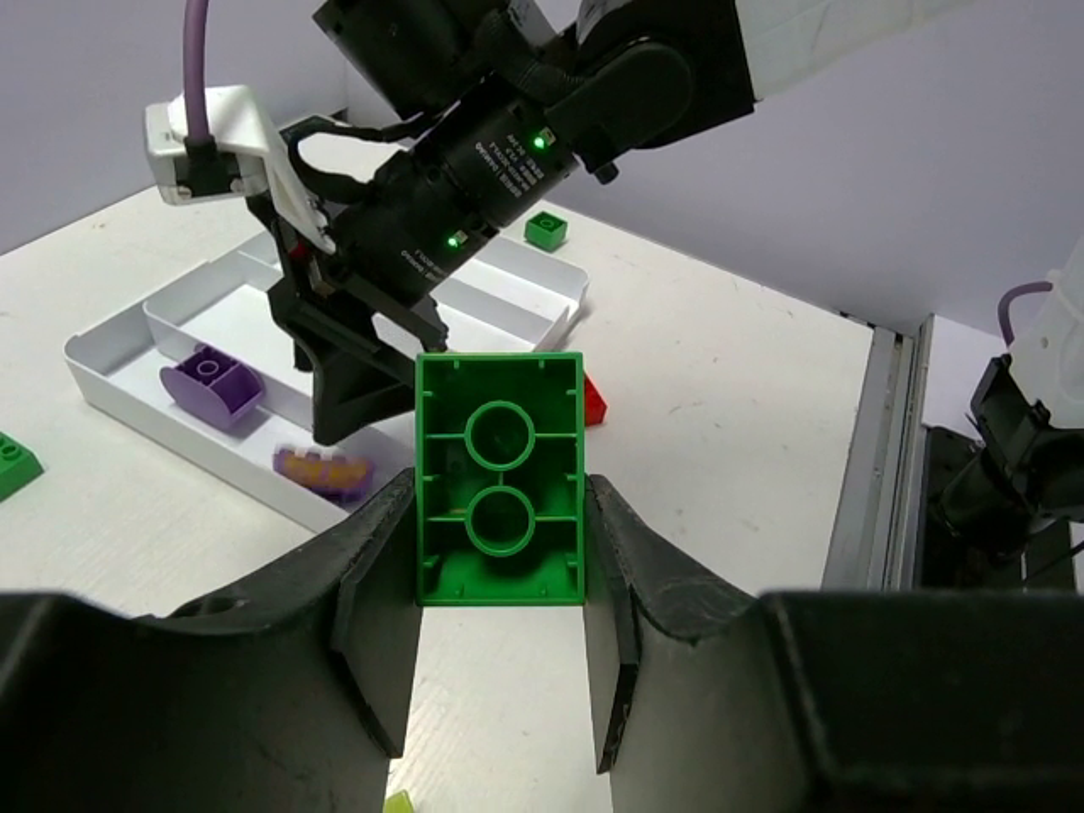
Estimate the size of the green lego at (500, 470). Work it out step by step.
Real span: about 4.9 cm
Edges: (500, 354), (500, 603)
Apparent span = 603 - 354 = 249 px
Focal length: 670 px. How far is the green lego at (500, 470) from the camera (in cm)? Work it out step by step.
Distance = focal length * real span / apparent span = 670 * 4.9 / 249 = 13.2 cm
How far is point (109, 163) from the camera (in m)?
0.606
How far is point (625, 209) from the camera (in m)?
0.777
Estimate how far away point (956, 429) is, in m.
0.574
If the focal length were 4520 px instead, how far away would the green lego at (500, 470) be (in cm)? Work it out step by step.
Distance = focal length * real span / apparent span = 4520 * 4.9 / 249 = 88.9 cm
